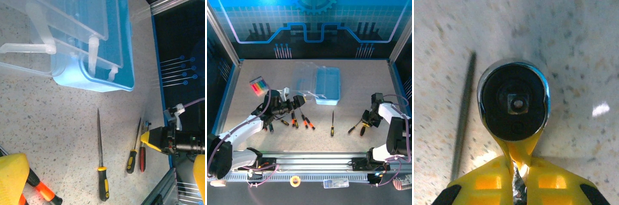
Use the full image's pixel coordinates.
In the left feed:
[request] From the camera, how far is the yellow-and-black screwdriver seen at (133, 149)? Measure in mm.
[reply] 423
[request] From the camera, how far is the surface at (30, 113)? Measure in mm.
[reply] 225
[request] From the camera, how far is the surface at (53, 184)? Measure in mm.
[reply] 239
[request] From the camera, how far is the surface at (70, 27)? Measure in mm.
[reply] 131
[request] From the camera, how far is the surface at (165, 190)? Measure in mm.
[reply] 586
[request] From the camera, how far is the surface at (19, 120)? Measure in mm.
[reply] 212
